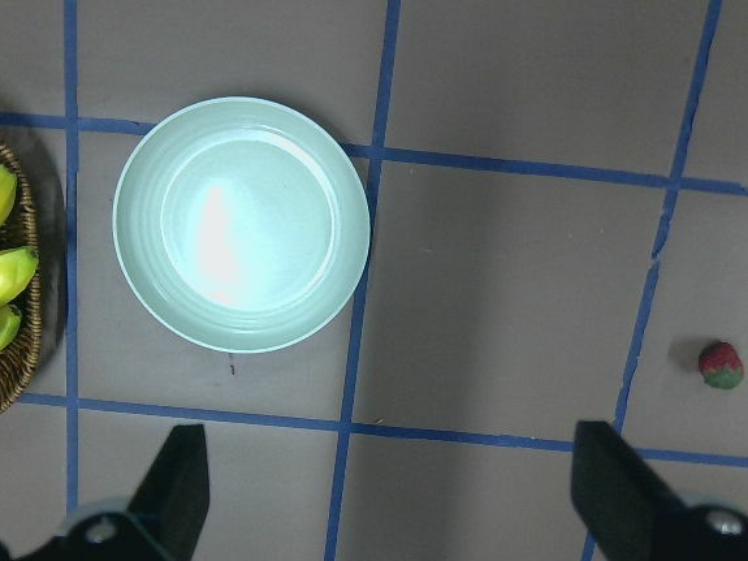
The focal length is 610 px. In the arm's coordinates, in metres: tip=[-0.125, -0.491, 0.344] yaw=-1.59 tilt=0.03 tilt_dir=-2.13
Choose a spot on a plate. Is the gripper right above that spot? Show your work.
Plate: at (240, 212)
Where the gripper would land: (359, 249)
Error right in the image ~ -0.093 m
Error up in the image ~ 0.029 m
Image right, in the arm's axes = (cos(yaw), sin(yaw)) = (cos(-1.59), sin(-1.59)) = (-0.019, -1.000)
Image up, in the arm's axes = (-sin(yaw), cos(yaw)) = (1.000, -0.019)
Move = error right * image right + error up * image up = -0.093 * (-0.019, -1.000) + 0.029 * (1.000, -0.019) = (0.031, 0.092) m
Target = tip + move = (-0.125, -0.491) + (0.031, 0.092) = (-0.094, -0.399) m
Length of the move = sqrt(0.031**2 + 0.092**2) = 0.097 m
Lined up (within 0.02 m)? 0.097 >= 0.02, so no
